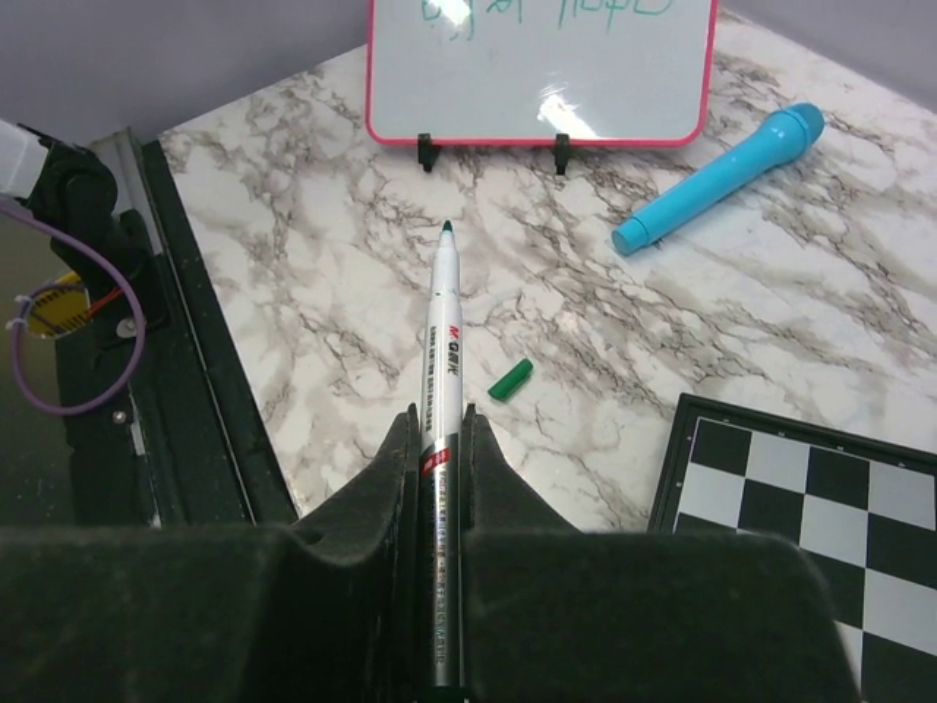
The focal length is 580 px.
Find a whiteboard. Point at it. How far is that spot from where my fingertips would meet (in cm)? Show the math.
Where the fingertips would meet: pixel (448, 430), depth ≈ 14.9 cm
Whiteboard: pixel (466, 72), depth ≈ 59.2 cm
Ahead = object depth − fingertip depth = 59.2 − 14.9 = 44.3 cm
Right of the fingertips ≈ 0.0 cm
Down from the fingertips ≈ -31.2 cm
Straight-line distance = √(ahead² + right² + down²) = √(44.3² + 0.0² + (-31.2)²) = 54.2 cm
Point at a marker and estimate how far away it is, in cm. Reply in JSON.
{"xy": [788, 132], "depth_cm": 52.2}
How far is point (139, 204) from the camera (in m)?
0.68
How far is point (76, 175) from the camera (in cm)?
49.8
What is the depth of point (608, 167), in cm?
58.8
